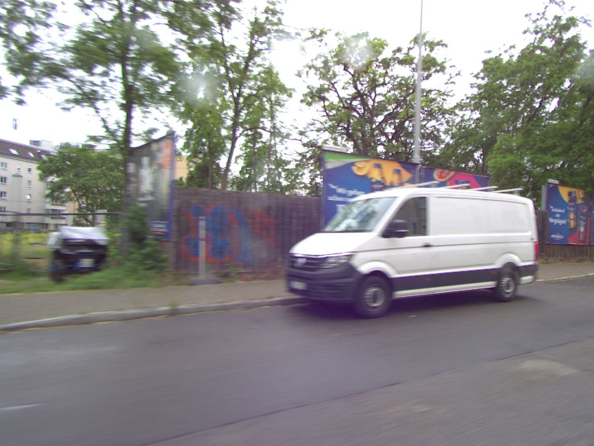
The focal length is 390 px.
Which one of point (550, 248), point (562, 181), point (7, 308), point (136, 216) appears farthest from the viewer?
point (562, 181)

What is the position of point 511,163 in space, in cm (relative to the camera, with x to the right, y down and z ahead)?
(1117, -298, 1989)

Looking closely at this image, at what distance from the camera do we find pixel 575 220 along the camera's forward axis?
18101 mm

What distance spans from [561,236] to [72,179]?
246 feet

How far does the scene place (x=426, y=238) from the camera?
23.7 feet

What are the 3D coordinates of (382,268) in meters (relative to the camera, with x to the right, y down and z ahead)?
(1.48, 0.76, 6.71)

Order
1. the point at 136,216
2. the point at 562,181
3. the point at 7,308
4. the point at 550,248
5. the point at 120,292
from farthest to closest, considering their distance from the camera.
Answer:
the point at 562,181, the point at 550,248, the point at 136,216, the point at 120,292, the point at 7,308

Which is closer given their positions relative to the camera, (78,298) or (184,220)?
(78,298)

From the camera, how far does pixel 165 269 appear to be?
31.8 ft

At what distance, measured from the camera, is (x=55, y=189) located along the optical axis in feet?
233

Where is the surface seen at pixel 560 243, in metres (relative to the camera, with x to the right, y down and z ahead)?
(12.26, 0.93, 17.60)

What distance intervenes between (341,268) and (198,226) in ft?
15.7

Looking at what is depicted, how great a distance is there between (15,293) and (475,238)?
9.30m

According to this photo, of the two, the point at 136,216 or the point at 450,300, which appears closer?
the point at 450,300

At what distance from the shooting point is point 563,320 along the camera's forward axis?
6.42 m

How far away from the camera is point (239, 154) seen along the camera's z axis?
4219 centimetres

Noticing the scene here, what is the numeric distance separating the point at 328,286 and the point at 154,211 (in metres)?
5.98

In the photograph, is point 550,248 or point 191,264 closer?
point 191,264

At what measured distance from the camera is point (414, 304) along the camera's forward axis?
7.60 metres

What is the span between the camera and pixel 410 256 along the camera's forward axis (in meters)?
7.03

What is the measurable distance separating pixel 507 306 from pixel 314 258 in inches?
156

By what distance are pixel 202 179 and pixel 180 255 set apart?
2349 cm

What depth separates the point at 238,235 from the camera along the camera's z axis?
1046cm
